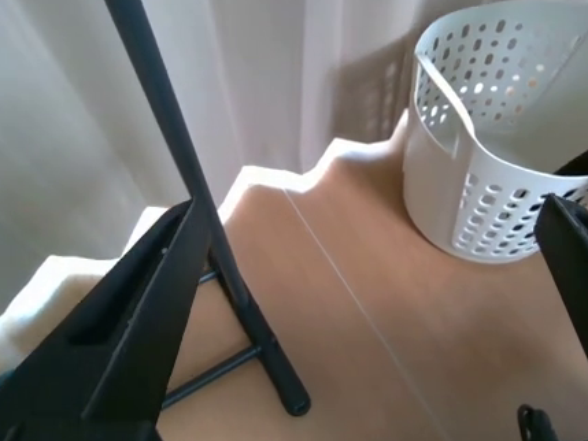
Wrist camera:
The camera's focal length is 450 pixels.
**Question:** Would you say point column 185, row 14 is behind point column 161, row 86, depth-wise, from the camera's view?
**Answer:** Yes

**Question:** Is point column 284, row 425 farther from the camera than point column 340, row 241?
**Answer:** No

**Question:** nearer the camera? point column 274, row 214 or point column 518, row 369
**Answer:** Point column 518, row 369

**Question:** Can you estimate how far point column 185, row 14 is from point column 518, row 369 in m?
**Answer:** 0.741 meters

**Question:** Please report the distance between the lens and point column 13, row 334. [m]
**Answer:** 0.799 meters

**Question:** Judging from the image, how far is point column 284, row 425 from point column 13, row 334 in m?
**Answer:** 0.483 meters

